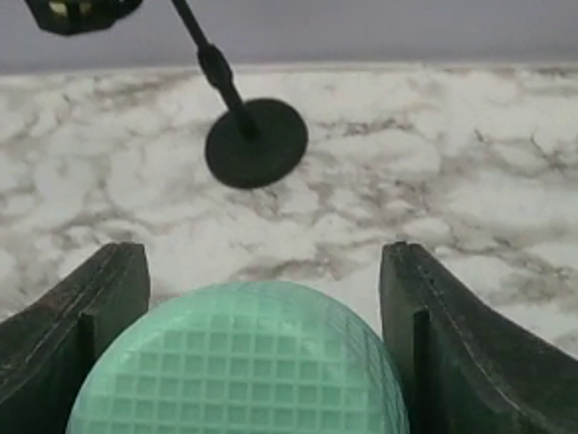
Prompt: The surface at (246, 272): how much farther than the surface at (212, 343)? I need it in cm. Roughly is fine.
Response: 65 cm

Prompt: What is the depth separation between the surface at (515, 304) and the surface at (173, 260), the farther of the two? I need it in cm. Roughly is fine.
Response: 12 cm

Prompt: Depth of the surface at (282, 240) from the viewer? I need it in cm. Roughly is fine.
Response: 75 cm

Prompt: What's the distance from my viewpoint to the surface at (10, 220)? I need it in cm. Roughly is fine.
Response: 86 cm

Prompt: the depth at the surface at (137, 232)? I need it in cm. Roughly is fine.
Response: 80 cm

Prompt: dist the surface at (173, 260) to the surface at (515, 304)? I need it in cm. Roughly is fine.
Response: 33 cm

